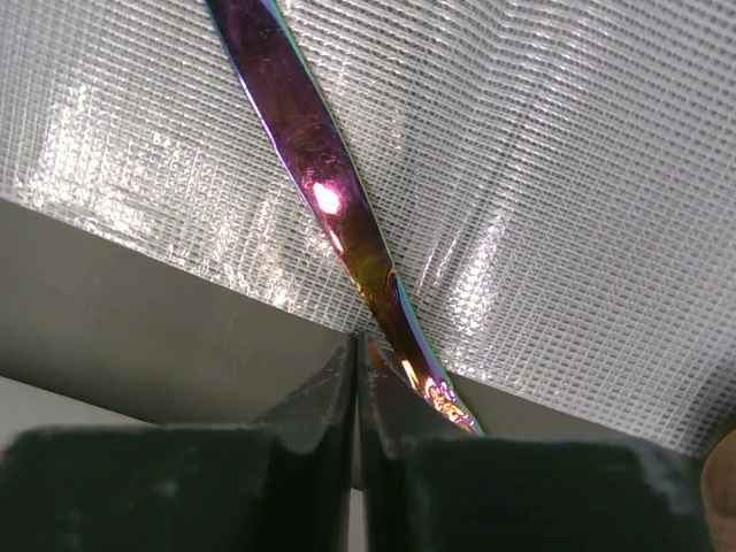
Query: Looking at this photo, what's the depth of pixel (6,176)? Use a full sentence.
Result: The distance from the camera to pixel (6,176) is 139 mm.
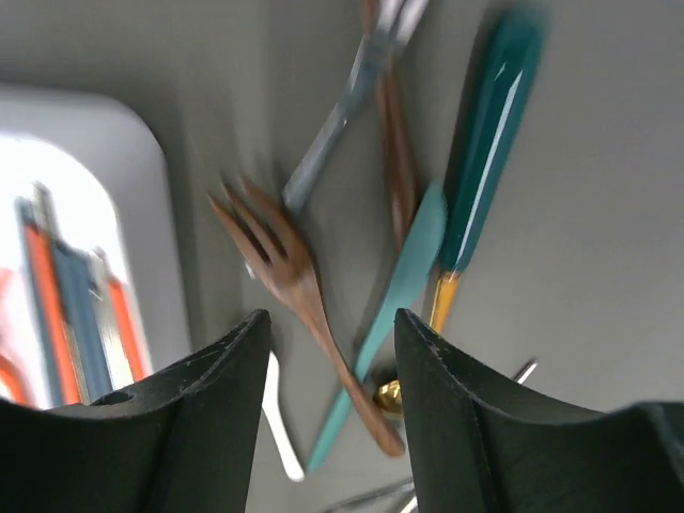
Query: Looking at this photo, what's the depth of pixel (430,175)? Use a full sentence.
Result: The distance from the camera to pixel (430,175) is 142 mm.
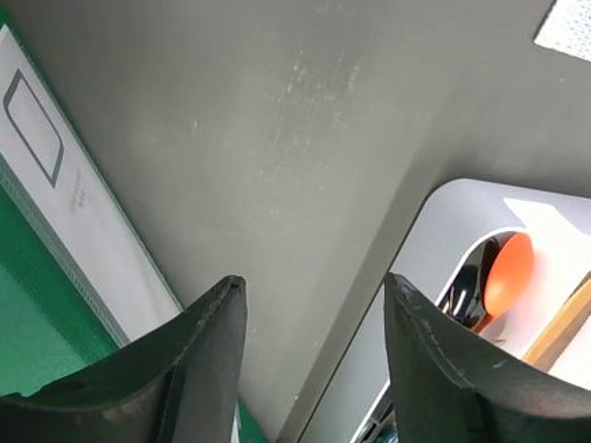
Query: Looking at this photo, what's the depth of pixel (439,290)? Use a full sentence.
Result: The distance from the camera to pixel (439,290) is 220 mm.
